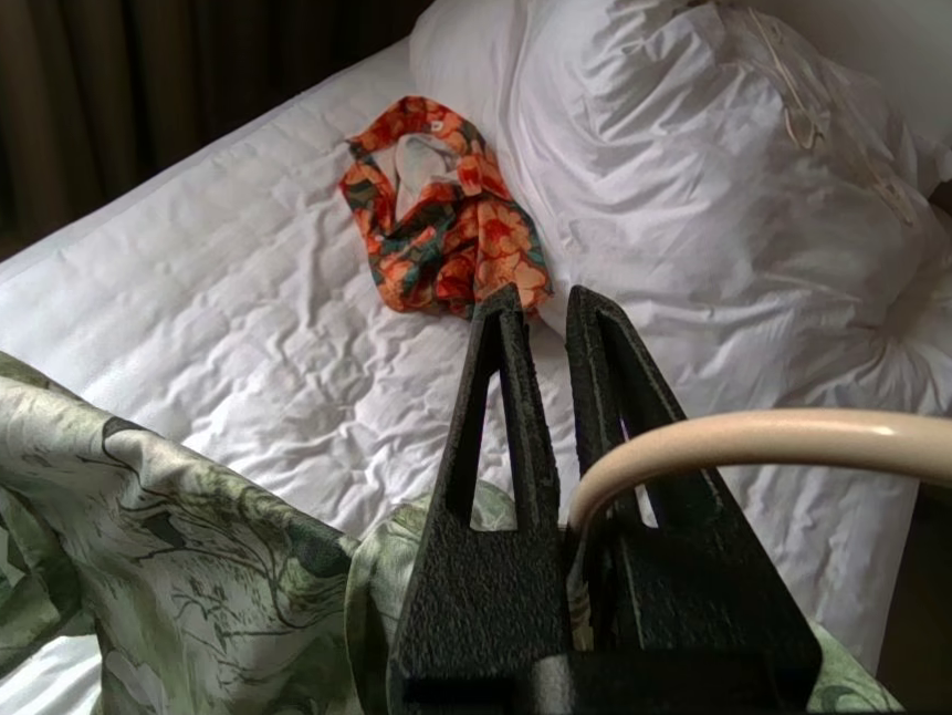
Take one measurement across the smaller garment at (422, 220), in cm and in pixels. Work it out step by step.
True size ≈ 22.2 cm
Edges: (365, 241), (507, 190)
Size in the image = √((507 − 365)² + (241 − 190)²) = 151 px
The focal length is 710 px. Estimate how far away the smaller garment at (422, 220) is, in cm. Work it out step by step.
Depth = focal length × true size / size in the image = 710 × 22.2 / 151 = 104.4 cm
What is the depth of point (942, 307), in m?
1.136
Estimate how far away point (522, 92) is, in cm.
106.9
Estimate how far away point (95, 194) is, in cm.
170.0
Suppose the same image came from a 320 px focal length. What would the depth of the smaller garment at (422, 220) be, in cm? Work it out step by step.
Depth = focal length × true size / size in the image = 320 × 22.2 / 151 = 47.0 cm
